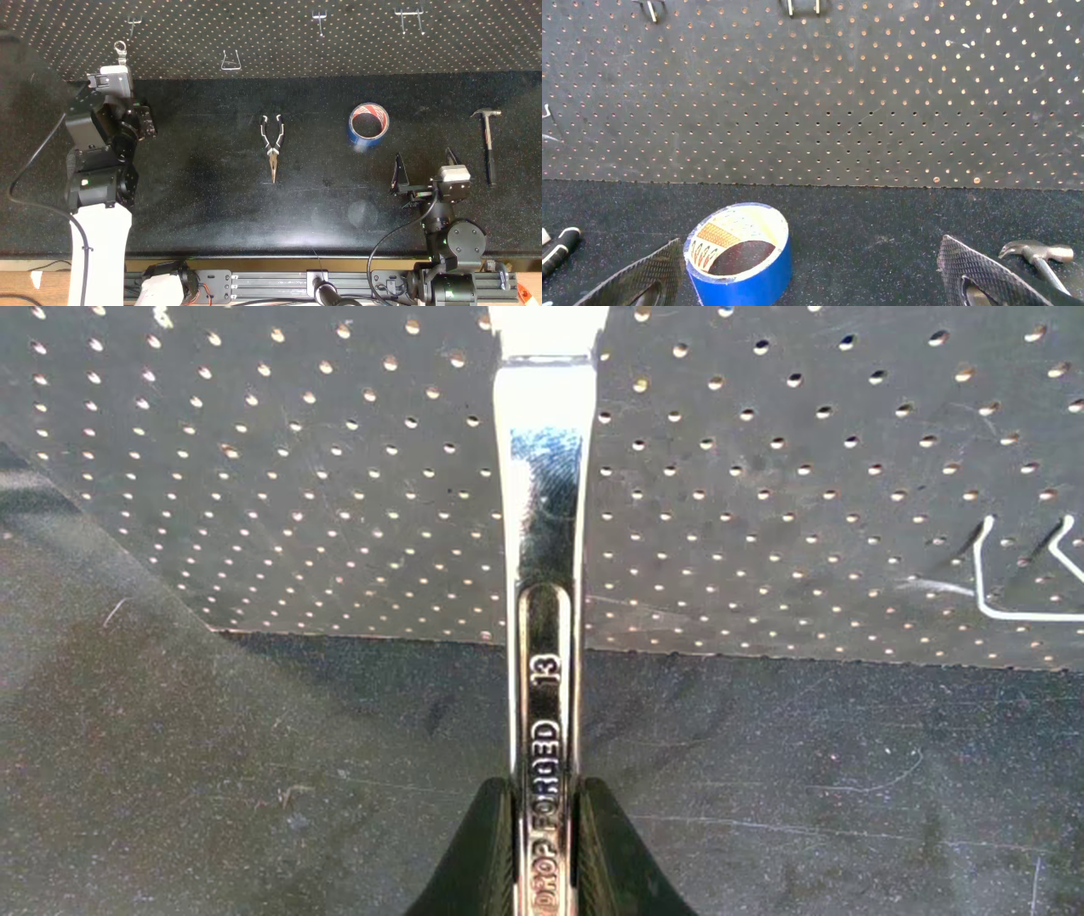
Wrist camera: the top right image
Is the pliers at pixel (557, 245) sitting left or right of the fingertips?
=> Left!
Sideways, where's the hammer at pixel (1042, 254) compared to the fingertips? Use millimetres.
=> For the hammer at pixel (1042, 254): 216 mm to the right.
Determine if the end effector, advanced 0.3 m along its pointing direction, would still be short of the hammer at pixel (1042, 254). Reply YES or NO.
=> NO
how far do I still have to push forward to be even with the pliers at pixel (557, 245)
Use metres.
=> Roughly 0.138 m ahead of the tips.
